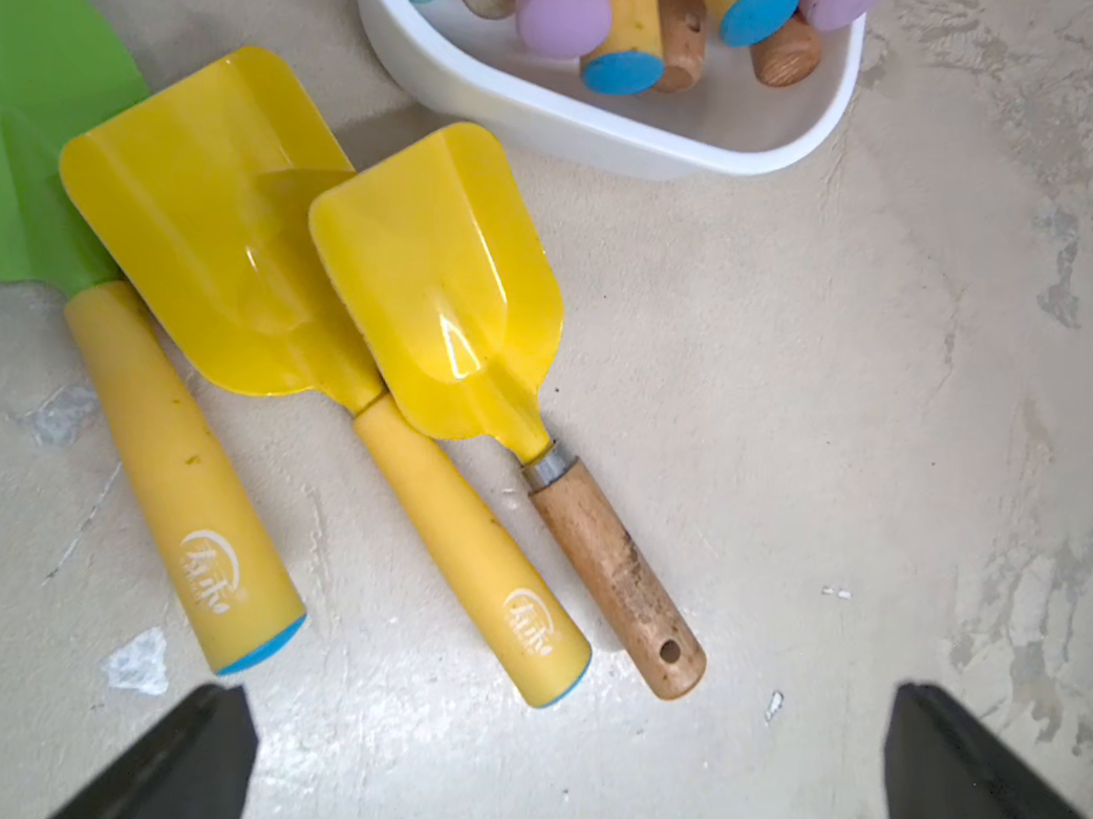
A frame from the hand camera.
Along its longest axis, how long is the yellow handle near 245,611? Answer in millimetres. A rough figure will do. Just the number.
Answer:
102
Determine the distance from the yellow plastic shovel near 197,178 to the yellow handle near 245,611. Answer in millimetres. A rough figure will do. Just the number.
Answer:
107
